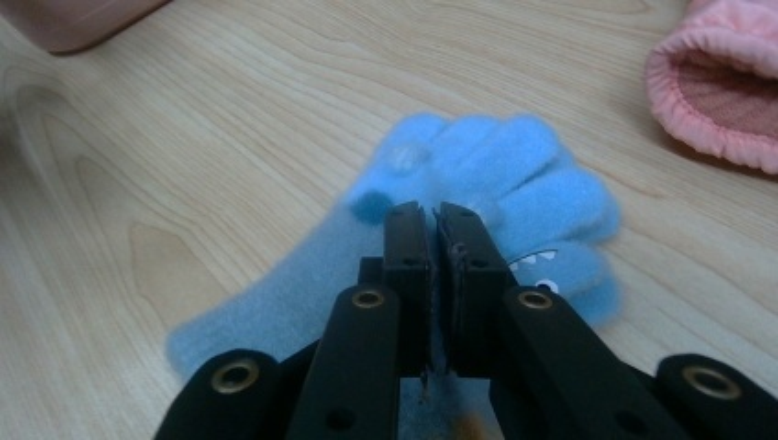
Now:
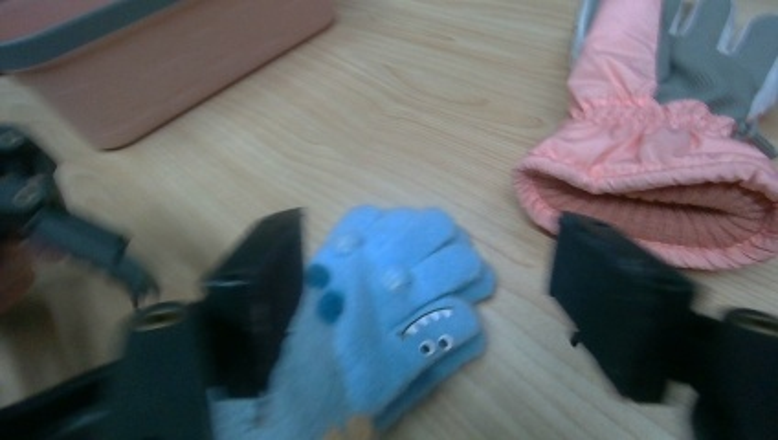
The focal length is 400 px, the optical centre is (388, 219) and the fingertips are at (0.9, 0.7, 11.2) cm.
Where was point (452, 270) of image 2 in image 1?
[563, 208]
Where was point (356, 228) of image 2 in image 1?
[416, 139]
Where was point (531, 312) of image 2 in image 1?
[671, 260]
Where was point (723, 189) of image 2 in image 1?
out of view
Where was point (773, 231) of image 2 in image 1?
out of view
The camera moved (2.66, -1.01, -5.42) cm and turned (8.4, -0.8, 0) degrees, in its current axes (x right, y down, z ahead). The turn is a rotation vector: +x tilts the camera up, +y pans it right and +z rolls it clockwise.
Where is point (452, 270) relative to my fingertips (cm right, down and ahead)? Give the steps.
Match in image 1: (563, 208)
Lens distortion: small
Corrected for the turn = (563, 208) rotated by (-8.4, 0.8, 0) degrees = (571, 267)
Disparity in x = 571 - 452 = 119 px
Pixels from centre = 571 - 388 = 183 px
Depth = (focal length · move right - pixels from centre · move ahead) / disparity = (400 · 2.66 - 183 · (-5.42)) / 119 = (1064 - (-991.86)) / 119 = 2055.86 / 119 = 17.3 cm
Right of the camera = (x - centre x) · depth / focal length = (452 - 388) · 17.3 / 400 = 2.8 cm
Down from the camera = (y - centre y) · depth / focal length = (270 - 219) · 17.3 / 400 = 2.2 cm
From the fingertips = (right, down, depth) - fingertips = (2.8, 2.2, 17.3) - (0.9, 0.7, 11.2) = (1.9, 1.5, 6.1) cm
Between the fingers? no
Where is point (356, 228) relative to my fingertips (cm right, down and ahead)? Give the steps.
Match in image 1: (416, 139)
Lens distortion: small
Corrected for the turn = (416, 139) rotated by (-8.4, 0.8, 0) degrees = (421, 199)
Disparity in x = 421 - 356 = 65 px
Pixels from centre = 421 - 388 = 33 px
Depth = (focal length · move right - pixels from centre · move ahead) / disparity = (400 · 2.66 - 33 · (-5.42)) / 65 = (1064 - (-178.86)) / 65 = 1242.86 / 65 = 19.1 cm
Right of the camera = (x - centre x) · depth / focal length = (356 - 388) · 19.1 / 400 = -1.5 cm
Down from the camera = (y - centre y) · depth / focal length = (228 - 219) · 19.1 / 400 = 0.4 cm
From the fingertips = (right, down, depth) - fingertips = (-1.5, 0.4, 19.1) - (0.9, 0.7, 11.2) = (-2.4, -0.3, 7.9) cm
Between the fingers? no
